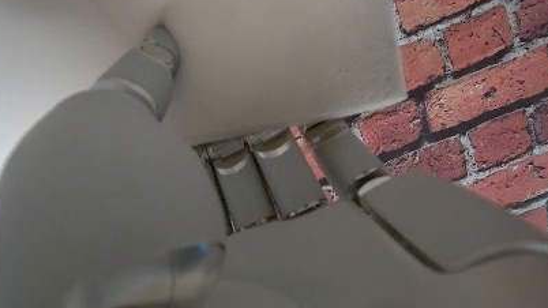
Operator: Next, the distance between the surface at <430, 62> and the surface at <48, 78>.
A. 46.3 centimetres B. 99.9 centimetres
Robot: A
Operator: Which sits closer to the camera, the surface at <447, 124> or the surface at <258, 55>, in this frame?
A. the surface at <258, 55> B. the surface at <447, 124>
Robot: A
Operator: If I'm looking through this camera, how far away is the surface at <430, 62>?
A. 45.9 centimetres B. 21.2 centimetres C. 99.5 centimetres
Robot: A
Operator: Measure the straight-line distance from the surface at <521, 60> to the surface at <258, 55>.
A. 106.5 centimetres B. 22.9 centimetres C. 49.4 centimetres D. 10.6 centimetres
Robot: C
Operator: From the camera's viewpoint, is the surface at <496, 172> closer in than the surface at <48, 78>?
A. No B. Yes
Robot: A
